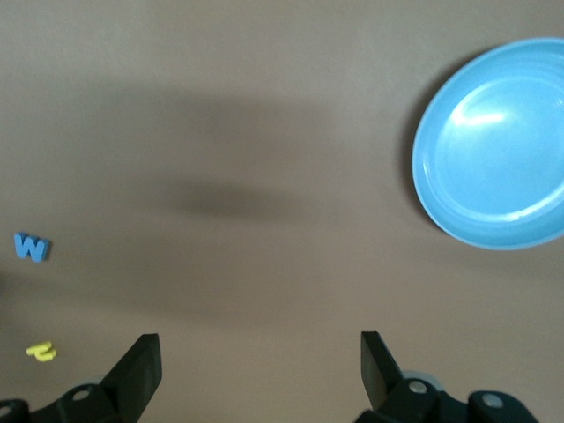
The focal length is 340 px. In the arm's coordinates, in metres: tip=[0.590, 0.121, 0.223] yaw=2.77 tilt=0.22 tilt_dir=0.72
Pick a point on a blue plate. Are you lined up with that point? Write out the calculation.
Blue plate: pixel (488, 147)
Spot straight below the gripper: (292, 204)
Gap right in the picture ~ 0.197 m
Gap up in the picture ~ 0.064 m
Picture right, in the arm's axes = (cos(yaw), sin(yaw)) = (cos(2.77), sin(2.77)) = (-0.932, 0.363)
Picture up, in the arm's axes = (-sin(yaw), cos(yaw)) = (-0.363, -0.932)
Move = gap right * picture right + gap up * picture up = 0.197 * (-0.932, 0.363) + 0.064 * (-0.363, -0.932) = (-0.207, 0.012) m
Target = tip + move = (0.590, 0.121) + (-0.207, 0.012) = (0.383, 0.133) m
Length of the move = sqrt((-0.207)**2 + 0.012**2) = 0.207 m
Lined up (within 0.02 m)? 0.207 >= 0.02, so no
